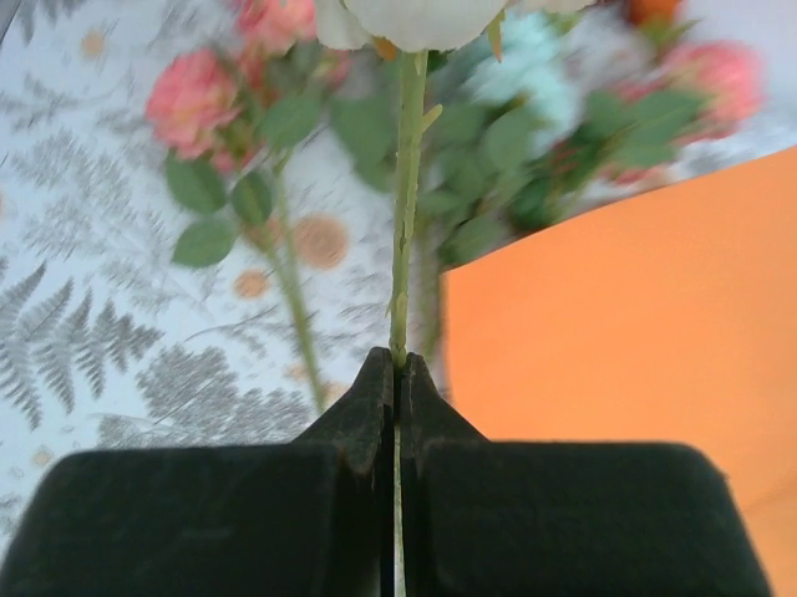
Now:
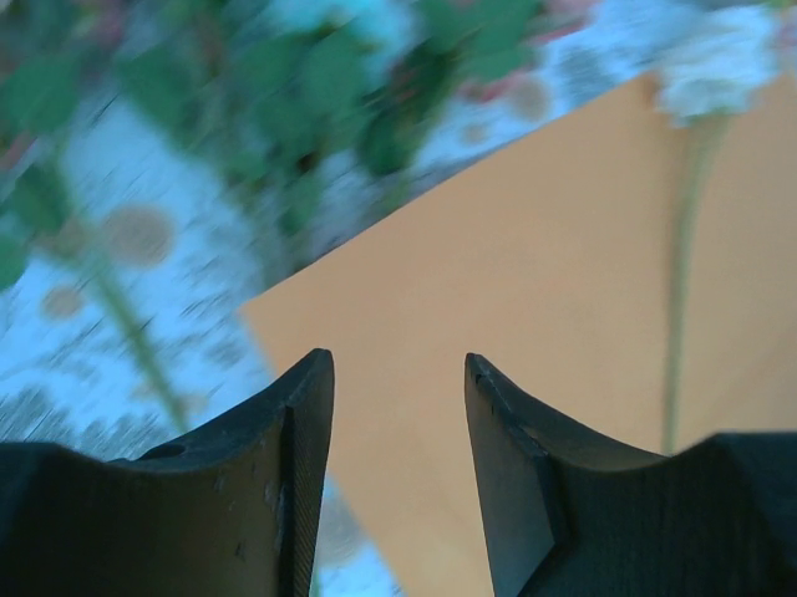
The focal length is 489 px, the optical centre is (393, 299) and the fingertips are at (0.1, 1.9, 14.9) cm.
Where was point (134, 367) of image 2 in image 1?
[293, 351]
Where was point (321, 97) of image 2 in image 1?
[496, 158]
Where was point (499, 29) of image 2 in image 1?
[654, 127]
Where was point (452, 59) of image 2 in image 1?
[607, 145]
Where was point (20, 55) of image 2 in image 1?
[280, 89]
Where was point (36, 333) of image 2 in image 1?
[226, 306]
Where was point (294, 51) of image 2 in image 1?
[481, 117]
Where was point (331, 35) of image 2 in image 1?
[514, 110]
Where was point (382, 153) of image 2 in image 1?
[528, 212]
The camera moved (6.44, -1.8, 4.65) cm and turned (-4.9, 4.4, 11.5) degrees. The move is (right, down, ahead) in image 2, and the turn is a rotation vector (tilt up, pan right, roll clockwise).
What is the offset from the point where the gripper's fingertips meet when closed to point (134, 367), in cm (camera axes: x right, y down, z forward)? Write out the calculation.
Match in image 1: (293, 351)
Lens distortion: small
With the camera's turn undone = (293, 351) rotated by (4.9, -4.4, -11.5) degrees = (263, 333)
Shift in x = 263 - 134 = 129 px
Pixels from centre = 263 - 393 = -130 px
Depth = (focal length × move right - pixels from centre × move ahead) / shift = (489 × 6.44 - (-130) × 4.65) / 129 = (3149.16 - (-604.5)) / 129 = 3753.66 / 129 = 29.1 cm
Right of the camera ≈ -15.6 cm
Down from the camera ≈ 4.1 cm
From the fingertips = (right, down, depth) - fingertips = (-15.6, 4.1, 29.1) - (0.1, 1.9, 14.9) = (-15.7, 2.2, 14.2) cm
Would closing now pinch that exact spot? no
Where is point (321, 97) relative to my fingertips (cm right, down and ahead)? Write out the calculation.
Match in image 1: (496, 158)
Lens distortion: small
With the camera's turn undone = (496, 158) rotated by (4.9, -4.4, -11.5) degrees = (425, 99)
Shift in x = 425 - 321 = 104 px
Pixels from centre = 425 - 393 = 32 px
Depth = (focal length × move right - pixels from centre × move ahead) / shift = (489 × 6.44 - 32 × 4.65) / 104 = (3149.16 - 148.8) / 104 = 3000.36 / 104 = 28.8 cm
Right of the camera = (x - centre x) × depth / focal length = (321 - 393) × 28.8 / 489 = -4.2 cm
Down from the camera = (y - centre y) × depth / focal length = (97 - 299) × 28.8 / 489 = -11.9 cm
From the fingertips = (right, down, depth) - fingertips = (-4.2, -11.9, 28.8) - (0.1, 1.9, 14.9) = (-4.3, -13.8, 13.9) cm
Would closing now pinch that exact spot? no
